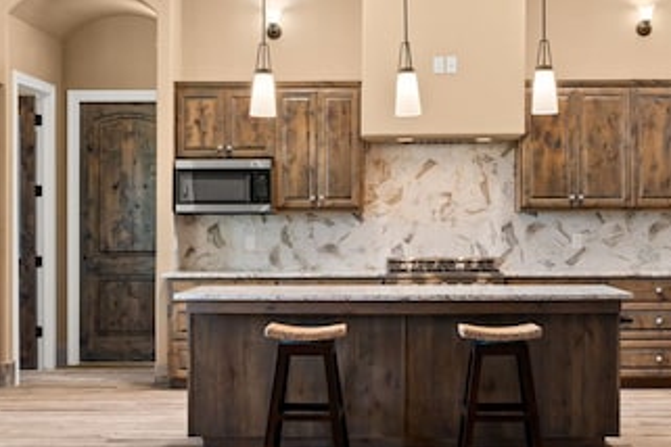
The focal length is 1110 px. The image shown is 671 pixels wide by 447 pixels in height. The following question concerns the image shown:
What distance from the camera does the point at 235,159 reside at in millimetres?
8156

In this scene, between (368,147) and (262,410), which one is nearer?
(262,410)

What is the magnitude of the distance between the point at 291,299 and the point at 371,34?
2.81 meters

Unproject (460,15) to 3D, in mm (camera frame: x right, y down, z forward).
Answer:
(876, -1451, 7714)

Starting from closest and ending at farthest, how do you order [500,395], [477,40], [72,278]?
1. [500,395]
2. [477,40]
3. [72,278]

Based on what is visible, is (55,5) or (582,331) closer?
(582,331)

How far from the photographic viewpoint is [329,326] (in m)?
5.45

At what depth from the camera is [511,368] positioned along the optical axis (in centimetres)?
560

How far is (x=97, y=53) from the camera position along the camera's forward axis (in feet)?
31.3

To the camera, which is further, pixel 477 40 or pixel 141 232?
pixel 141 232

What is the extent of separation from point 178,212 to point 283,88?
3.85 feet

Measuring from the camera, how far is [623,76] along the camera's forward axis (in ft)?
27.1

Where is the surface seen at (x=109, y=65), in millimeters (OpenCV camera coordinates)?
(-1892, -1329, 9531)

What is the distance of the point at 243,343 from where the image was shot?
575cm

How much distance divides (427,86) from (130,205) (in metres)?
3.02

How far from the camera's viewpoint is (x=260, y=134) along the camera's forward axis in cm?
817

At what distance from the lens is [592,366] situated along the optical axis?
5595 mm

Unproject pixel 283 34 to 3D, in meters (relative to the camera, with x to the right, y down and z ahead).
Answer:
(-0.39, -1.43, 8.47)

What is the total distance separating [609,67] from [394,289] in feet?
11.2

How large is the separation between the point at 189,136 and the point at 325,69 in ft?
3.74

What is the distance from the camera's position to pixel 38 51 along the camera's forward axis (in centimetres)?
896

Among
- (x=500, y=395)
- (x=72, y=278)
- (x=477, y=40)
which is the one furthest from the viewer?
(x=72, y=278)

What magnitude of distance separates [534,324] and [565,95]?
2.94m
